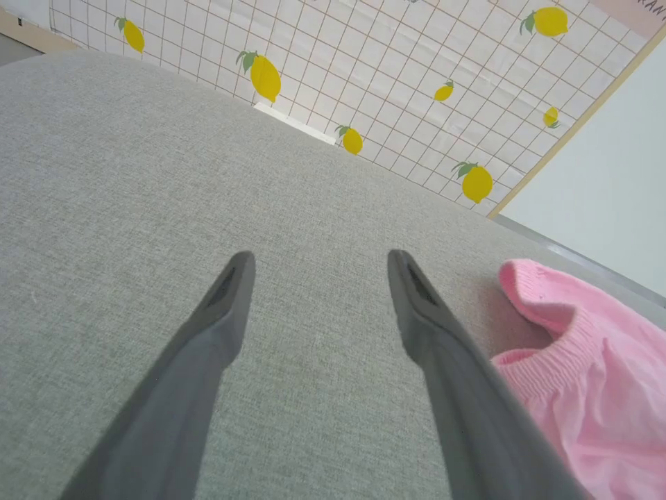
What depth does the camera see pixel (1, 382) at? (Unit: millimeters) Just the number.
114
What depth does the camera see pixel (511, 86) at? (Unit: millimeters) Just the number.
730
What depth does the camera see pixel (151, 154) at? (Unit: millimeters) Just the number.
229
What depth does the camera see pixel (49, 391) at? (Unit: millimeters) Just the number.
120
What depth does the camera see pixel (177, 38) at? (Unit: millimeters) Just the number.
754
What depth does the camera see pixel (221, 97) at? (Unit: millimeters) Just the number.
346
